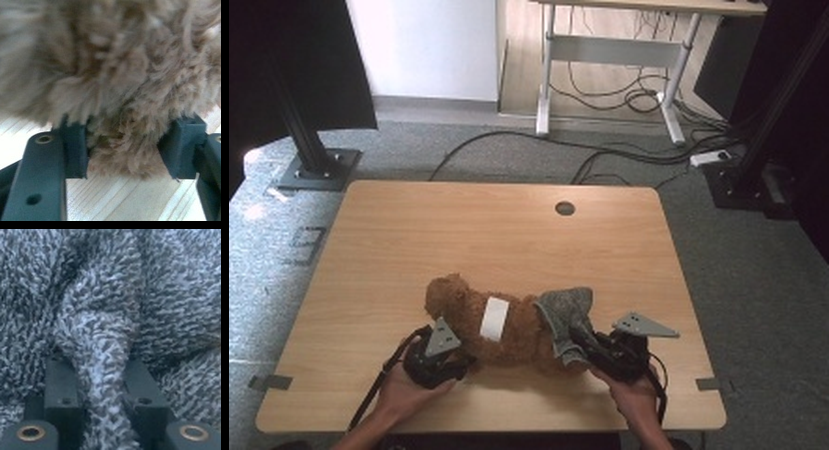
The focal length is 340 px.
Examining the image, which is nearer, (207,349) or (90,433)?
(90,433)

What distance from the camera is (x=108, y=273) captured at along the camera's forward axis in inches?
3.61

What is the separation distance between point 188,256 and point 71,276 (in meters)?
0.041

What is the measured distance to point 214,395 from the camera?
105mm

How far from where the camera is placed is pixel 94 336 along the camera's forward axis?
0.088m

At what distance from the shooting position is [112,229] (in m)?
0.092

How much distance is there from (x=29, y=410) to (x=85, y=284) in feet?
0.120

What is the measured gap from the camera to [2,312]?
0.304 ft

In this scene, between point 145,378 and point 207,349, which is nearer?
point 145,378

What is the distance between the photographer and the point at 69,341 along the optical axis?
0.293 feet

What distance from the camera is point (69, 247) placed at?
0.092m

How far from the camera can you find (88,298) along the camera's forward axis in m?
0.091

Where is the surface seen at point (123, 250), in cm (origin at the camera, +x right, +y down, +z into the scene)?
(0.3, -2.3, 9.3)

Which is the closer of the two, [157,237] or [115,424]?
[115,424]

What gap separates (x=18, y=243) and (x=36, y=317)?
0.068 ft

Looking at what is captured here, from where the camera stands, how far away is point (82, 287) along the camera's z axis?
0.092 m

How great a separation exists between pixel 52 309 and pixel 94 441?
39 mm

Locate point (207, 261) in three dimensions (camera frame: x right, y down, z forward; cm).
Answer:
(3.0, -2.4, 11.3)

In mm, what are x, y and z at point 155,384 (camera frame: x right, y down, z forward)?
(11, 11, 86)

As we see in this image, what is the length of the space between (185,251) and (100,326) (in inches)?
1.73

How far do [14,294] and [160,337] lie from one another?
0.045 m
